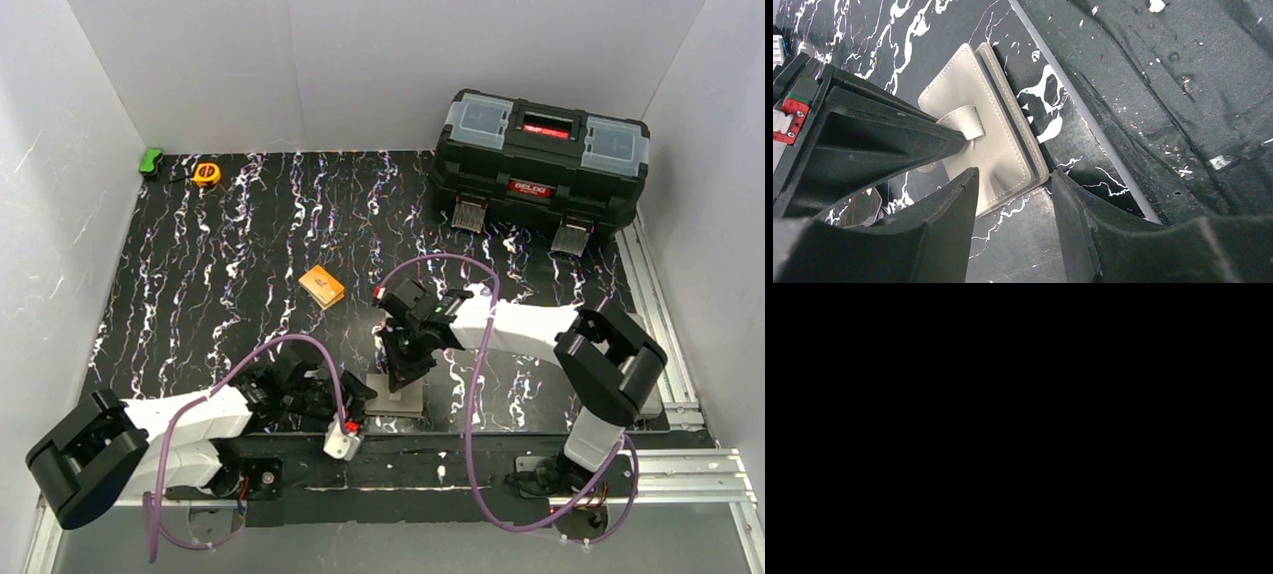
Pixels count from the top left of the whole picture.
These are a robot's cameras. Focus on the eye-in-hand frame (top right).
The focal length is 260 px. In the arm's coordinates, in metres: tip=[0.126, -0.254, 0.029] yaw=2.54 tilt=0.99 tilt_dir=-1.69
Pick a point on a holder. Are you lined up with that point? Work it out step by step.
Holder: pixel (979, 142)
Where the gripper would land if lowered straight down: (1019, 172)
Gap right in the image ~ -0.033 m
Gap up in the image ~ 0.018 m
Image right, in the arm's axes = (cos(yaw), sin(yaw)) = (cos(2.54), sin(2.54)) = (-0.824, 0.566)
Image up, in the arm's axes = (-sin(yaw), cos(yaw)) = (-0.566, -0.824)
Move = gap right * image right + gap up * image up = -0.033 * (-0.824, 0.566) + 0.018 * (-0.566, -0.824) = (0.017, -0.034) m
New position = tip + move = (0.126, -0.254) + (0.017, -0.034) = (0.143, -0.288) m
Distance to move = sqrt(0.017**2 + (-0.034)**2) = 0.038 m
Lined up (within 0.02 m)? 0.038 >= 0.02, so no
